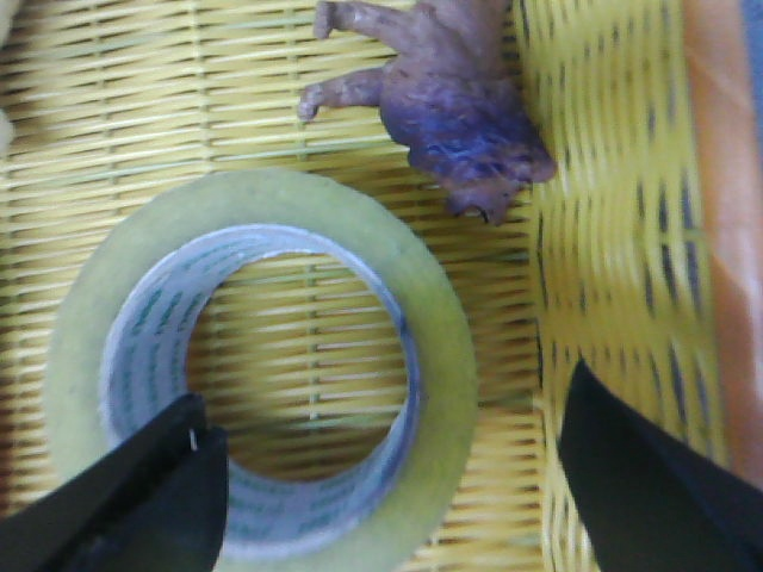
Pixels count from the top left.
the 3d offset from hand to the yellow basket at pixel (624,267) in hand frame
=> Right: 6cm, then up: 2cm, then forward: 5cm
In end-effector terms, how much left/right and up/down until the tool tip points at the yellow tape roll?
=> Left: 7cm, then up: 1cm
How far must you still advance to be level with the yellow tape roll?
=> 4cm
